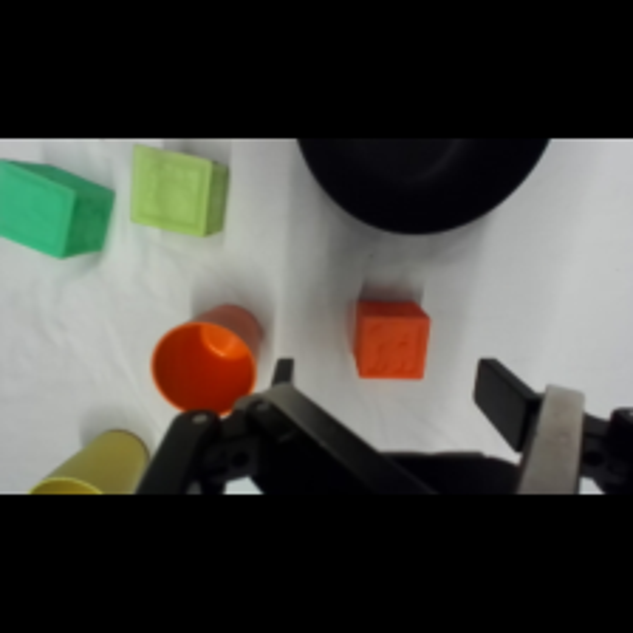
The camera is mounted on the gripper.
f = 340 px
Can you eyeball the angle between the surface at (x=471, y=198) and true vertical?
22°
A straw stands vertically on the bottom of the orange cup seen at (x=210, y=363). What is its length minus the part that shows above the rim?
2.9 inches
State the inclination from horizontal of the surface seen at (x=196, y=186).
5°
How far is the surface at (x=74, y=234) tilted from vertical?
2°
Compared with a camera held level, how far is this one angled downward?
74°
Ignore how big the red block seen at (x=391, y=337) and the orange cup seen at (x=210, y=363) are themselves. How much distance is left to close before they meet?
3.1 inches
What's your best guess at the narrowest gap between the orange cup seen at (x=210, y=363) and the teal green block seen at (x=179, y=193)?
2.2 inches
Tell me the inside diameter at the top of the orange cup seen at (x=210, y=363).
2.9 inches
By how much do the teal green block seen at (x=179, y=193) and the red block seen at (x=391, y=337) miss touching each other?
5.1 inches
